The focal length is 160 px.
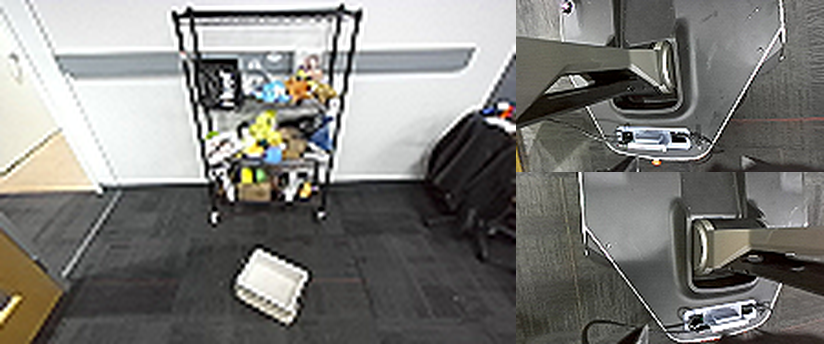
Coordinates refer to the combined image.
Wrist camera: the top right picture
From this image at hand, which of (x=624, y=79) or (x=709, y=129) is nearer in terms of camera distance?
(x=624, y=79)

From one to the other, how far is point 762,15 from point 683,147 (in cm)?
35.8

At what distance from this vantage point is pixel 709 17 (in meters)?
0.38

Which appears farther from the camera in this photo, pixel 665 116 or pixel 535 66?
pixel 665 116

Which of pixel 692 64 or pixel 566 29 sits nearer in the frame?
pixel 692 64

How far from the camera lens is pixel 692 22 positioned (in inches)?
15.63

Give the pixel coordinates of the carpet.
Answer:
(791,92)

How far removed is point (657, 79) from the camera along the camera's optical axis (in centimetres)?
35.2

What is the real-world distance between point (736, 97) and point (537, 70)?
36.4cm

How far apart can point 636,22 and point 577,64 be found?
326 millimetres

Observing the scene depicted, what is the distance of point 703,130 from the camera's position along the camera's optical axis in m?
0.40

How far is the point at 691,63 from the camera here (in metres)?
0.40

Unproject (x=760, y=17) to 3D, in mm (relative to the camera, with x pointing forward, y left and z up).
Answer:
(343, -205, 151)

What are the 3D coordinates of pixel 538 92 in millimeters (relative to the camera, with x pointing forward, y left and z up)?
(169, 134, -5)

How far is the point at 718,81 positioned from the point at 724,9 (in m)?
0.17

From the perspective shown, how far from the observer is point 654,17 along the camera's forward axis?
0.47 metres

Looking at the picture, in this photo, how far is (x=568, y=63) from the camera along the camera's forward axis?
0.20m

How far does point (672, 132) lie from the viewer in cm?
42.8
